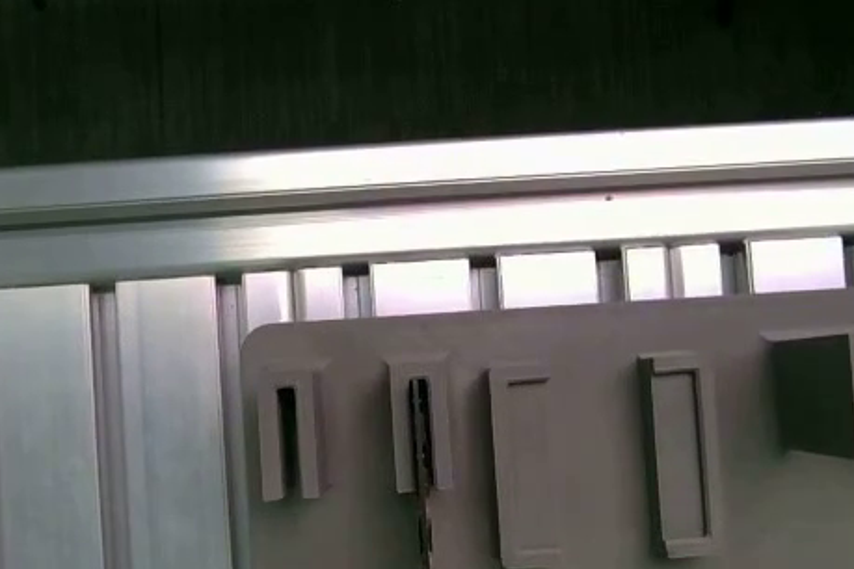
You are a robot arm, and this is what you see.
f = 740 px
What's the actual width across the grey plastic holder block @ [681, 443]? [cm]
2.0 cm

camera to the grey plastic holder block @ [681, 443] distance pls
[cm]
21.4 cm

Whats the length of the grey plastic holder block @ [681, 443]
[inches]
2.3 in

